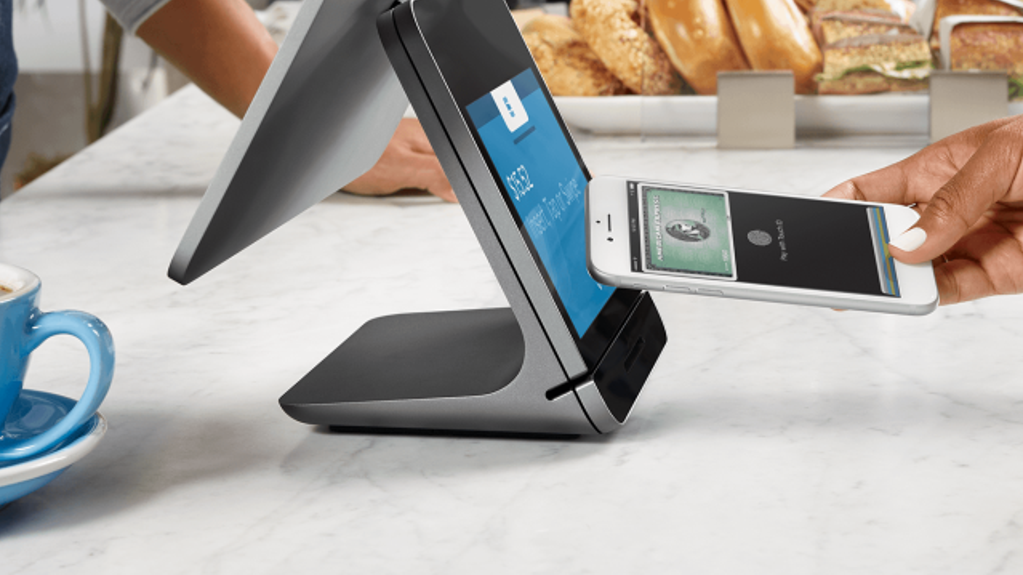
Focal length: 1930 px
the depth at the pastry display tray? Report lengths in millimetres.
1336 millimeters
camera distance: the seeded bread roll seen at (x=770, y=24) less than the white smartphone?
No
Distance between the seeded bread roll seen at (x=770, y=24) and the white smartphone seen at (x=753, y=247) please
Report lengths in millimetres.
567 millimeters
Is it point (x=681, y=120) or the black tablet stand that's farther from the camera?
Point (x=681, y=120)
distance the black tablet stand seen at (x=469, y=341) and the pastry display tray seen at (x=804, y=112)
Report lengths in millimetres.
587 millimeters
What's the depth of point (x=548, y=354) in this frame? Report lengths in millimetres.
729 millimeters
